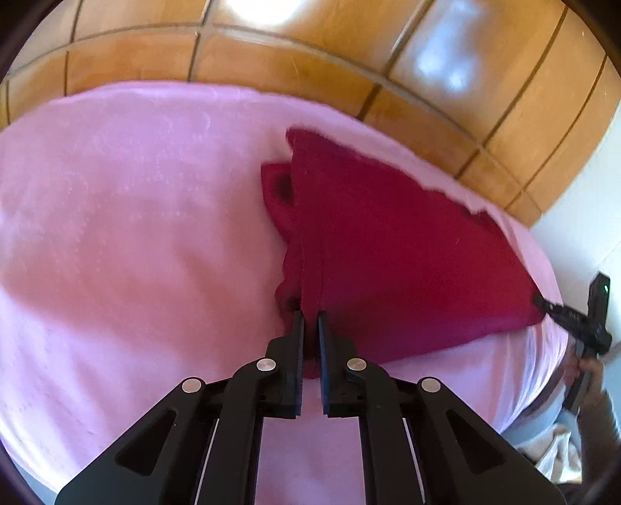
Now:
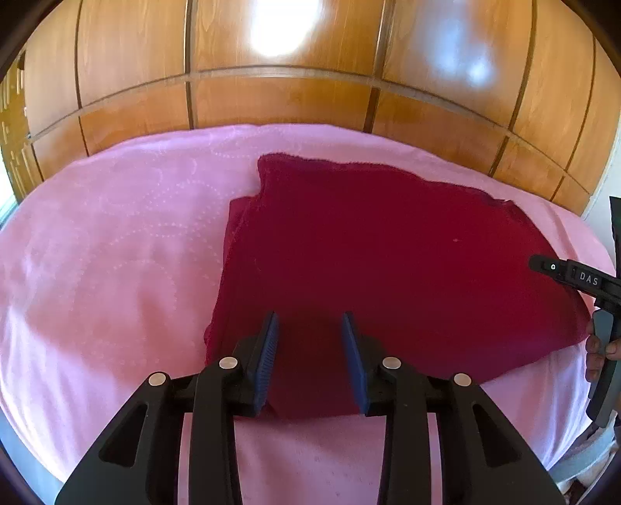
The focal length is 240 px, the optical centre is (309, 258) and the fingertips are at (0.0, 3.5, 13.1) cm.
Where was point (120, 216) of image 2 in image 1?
[126, 162]
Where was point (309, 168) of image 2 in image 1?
[340, 154]
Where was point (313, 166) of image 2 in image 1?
[342, 152]
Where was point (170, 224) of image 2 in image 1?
[195, 176]
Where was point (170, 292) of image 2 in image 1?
[214, 247]
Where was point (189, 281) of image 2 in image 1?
[235, 238]
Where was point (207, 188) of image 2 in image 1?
[227, 145]
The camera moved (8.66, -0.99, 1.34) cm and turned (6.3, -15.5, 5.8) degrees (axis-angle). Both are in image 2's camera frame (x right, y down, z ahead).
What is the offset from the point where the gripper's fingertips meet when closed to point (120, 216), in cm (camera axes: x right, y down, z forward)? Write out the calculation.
In image 1: (126, 162)
Lens distortion: too large to triangulate
Depth ≈ 21.5 cm
Right of the camera ≈ -22.6 cm
Down from the camera ≈ -4.9 cm
From the fingertips = (right, down, depth) − fingertips = (-22.6, -4.9, 21.5) − (0.0, 3.5, 13.1) = (-22.6, -8.4, 8.4) cm
Would the fingertips close on that exact spot? no
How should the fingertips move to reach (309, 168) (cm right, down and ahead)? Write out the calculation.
In image 1: (340, 154)
Lens distortion: small
Corrected for the turn = (340, 154) rotated by (-6.3, 15.5, -5.8) degrees = (397, 172)
Parallax in x = 397 − 309 = 88 px
Pixels from centre = 397 − 309 = 88 px
Depth = (focal length × move right − pixels from centre × move ahead) / parallax = (240 × 8.66 − 88 × 1.34) / 88 = (2078.4 − 117.92) / 88 = 1960.48 / 88 = 22.3 cm
Right of the camera ≈ -0.1 cm
Down from the camera ≈ -8.7 cm
From the fingertips = (right, down, depth) − fingertips = (-0.1, -8.7, 22.3) − (0.0, 3.5, 13.1) = (-0.1, -12.2, 9.2) cm
Would the fingertips close on that exact spot? no
